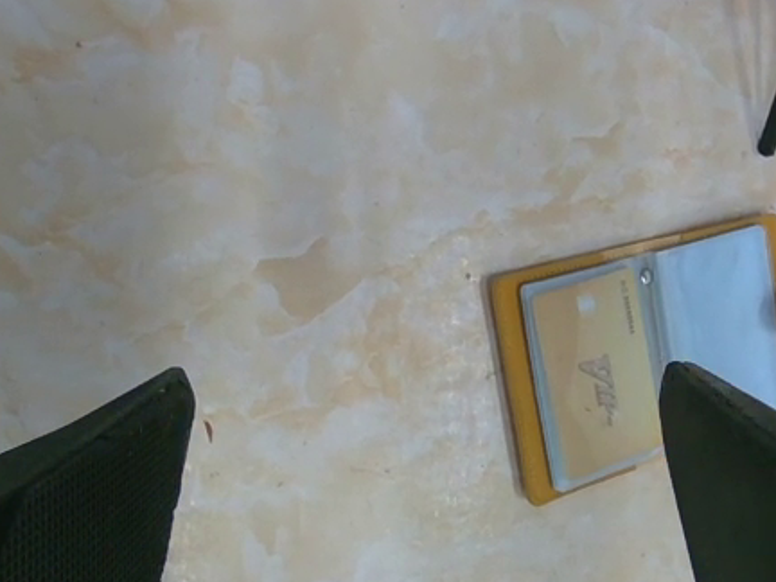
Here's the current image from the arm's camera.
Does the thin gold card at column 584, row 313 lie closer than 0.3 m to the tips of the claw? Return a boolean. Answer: true
